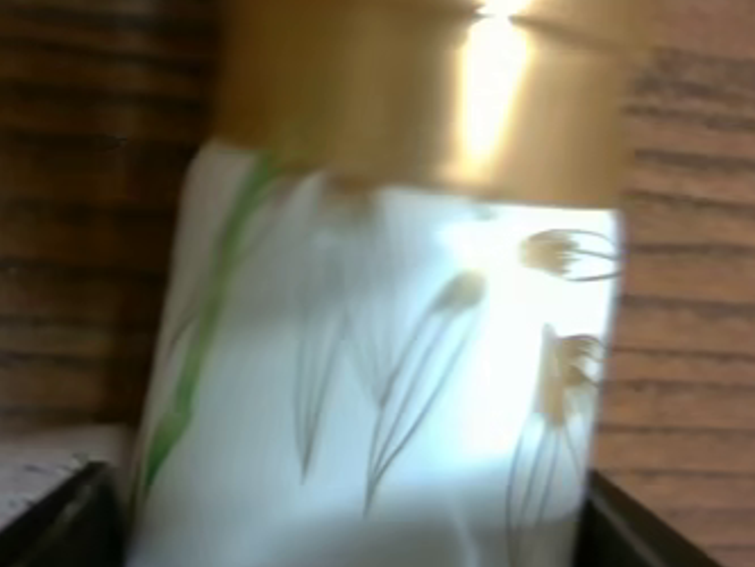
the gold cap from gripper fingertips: 6.2 cm.
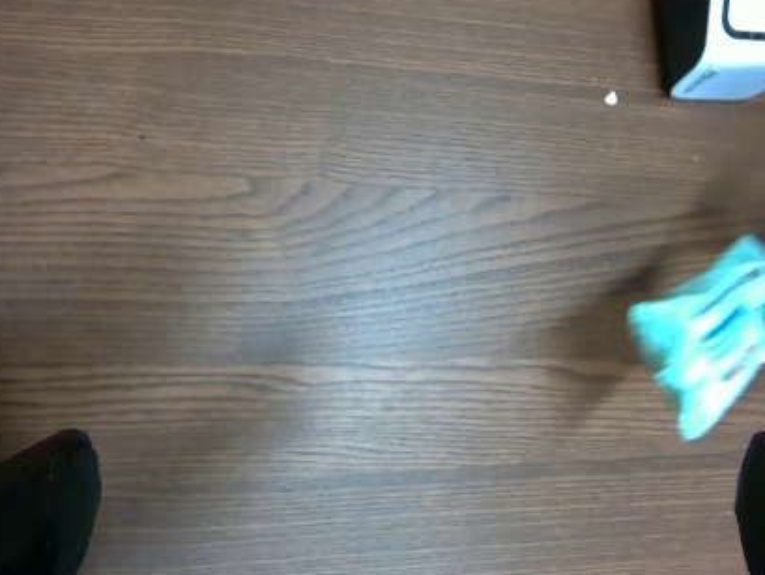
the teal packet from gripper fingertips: 31.4 cm.
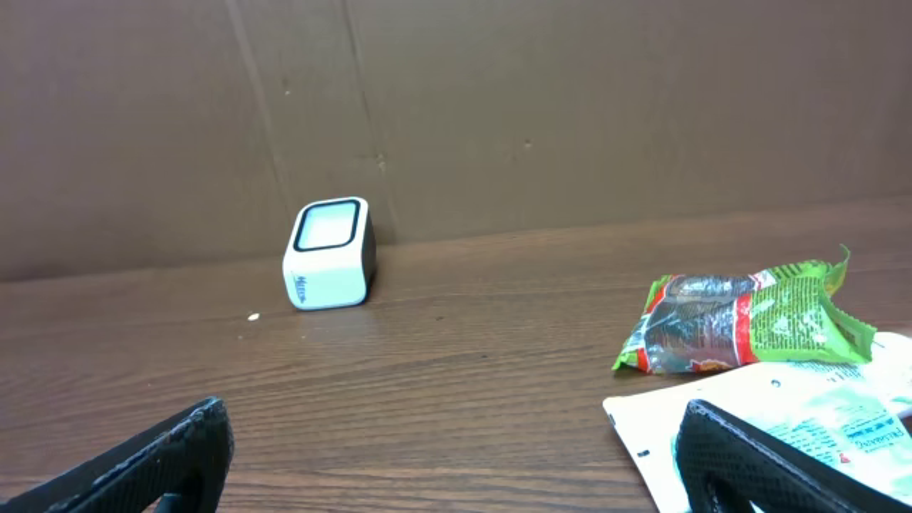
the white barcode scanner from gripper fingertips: 43.0 cm.
